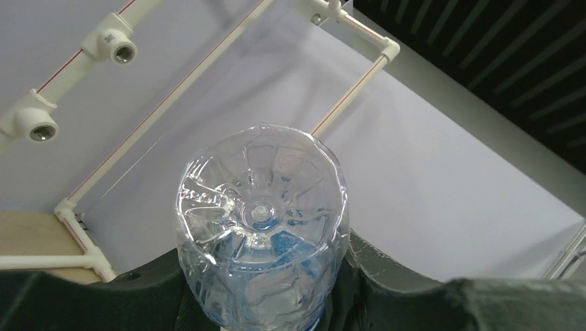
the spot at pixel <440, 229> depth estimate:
75.4 cm
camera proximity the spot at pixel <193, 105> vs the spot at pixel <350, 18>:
The spot at pixel <350, 18>
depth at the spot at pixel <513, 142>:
197.1 cm
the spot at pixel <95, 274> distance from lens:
70.9 cm
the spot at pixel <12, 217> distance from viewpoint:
66.2 cm
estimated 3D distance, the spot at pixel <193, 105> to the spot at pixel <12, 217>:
51.8 cm
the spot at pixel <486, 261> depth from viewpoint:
72.4 cm
